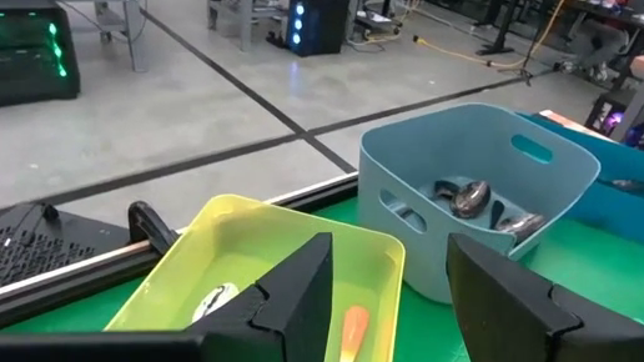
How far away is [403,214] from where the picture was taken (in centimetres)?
40.3

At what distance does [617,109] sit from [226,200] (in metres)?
2.562

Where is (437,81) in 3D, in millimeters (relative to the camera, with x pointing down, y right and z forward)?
(-810, 946, 3238)

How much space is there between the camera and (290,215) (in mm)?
382

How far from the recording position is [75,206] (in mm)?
1621

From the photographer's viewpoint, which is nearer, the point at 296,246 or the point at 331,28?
the point at 296,246

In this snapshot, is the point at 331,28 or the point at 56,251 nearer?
the point at 56,251

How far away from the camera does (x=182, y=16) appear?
3.711m

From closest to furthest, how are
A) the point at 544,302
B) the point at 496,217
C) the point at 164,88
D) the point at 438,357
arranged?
1. the point at 544,302
2. the point at 438,357
3. the point at 496,217
4. the point at 164,88

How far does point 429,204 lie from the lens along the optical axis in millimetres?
344

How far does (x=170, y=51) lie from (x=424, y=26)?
295.1cm

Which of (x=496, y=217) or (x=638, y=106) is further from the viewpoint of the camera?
(x=638, y=106)

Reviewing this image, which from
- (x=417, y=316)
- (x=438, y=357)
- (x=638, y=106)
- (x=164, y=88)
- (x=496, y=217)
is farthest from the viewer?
(x=164, y=88)

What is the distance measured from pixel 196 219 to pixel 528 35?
5004 millimetres

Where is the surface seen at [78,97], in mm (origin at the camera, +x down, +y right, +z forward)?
(-455, -1333, 2312)

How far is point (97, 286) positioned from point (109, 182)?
1553 millimetres

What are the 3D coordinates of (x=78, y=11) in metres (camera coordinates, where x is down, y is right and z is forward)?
(-1.060, -1.523, 2.637)

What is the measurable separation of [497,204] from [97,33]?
3.375 meters

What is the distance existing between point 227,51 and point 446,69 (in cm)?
186.6

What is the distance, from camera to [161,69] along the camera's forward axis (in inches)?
108.28

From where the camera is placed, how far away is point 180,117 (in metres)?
2.264

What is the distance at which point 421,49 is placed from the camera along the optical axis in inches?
153.00

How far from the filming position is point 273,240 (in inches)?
15.75
